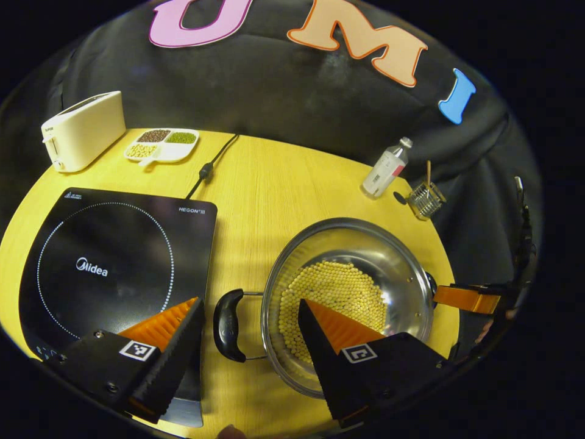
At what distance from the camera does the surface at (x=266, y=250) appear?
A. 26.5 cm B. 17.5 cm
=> A.
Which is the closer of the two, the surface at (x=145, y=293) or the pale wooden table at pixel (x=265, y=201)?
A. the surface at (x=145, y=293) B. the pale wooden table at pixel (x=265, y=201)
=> A.
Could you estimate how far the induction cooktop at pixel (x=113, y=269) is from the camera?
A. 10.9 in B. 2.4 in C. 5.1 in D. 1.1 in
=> C.
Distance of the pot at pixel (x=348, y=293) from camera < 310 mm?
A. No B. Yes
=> B.
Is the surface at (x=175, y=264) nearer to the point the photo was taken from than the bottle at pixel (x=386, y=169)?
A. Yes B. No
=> A.
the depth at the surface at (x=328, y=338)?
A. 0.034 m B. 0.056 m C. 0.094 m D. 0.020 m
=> C.
